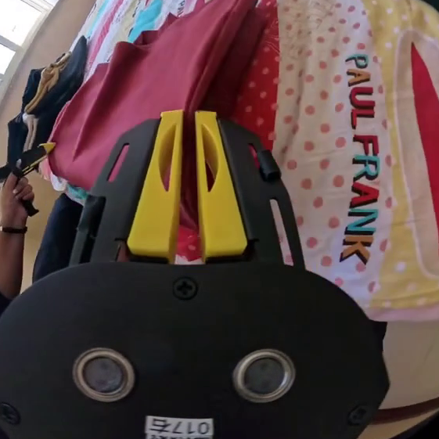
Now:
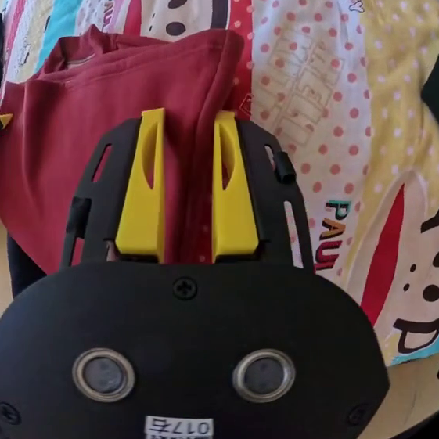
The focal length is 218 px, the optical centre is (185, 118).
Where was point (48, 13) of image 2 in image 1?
[131, 26]
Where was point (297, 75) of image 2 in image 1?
[307, 1]
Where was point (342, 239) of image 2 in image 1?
[372, 89]
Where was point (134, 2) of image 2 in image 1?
[199, 0]
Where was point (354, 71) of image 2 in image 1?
out of view
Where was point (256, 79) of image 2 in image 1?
[280, 11]
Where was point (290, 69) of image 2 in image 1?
[302, 0]
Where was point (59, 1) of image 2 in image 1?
[141, 17]
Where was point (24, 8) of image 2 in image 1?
[109, 30]
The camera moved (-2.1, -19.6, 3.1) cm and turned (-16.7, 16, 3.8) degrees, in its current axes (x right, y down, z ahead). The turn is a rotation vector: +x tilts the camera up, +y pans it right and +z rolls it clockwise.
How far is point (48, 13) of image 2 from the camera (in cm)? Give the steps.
Same point in image 1: (131, 26)
Lens distortion: too large to triangulate
Estimated depth: about 46.6 cm
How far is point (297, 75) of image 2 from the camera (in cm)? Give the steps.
Same point in image 1: (307, 1)
Lens distortion: too large to triangulate
Estimated depth: about 19.2 cm
